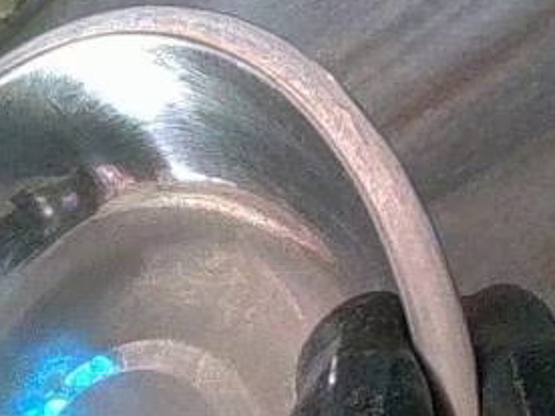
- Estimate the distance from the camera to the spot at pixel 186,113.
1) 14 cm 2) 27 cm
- 1)
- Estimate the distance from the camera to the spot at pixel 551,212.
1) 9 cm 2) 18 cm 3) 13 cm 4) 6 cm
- 3)
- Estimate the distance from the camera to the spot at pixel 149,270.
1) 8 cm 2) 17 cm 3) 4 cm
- 2)
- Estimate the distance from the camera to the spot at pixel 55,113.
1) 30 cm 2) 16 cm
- 2)
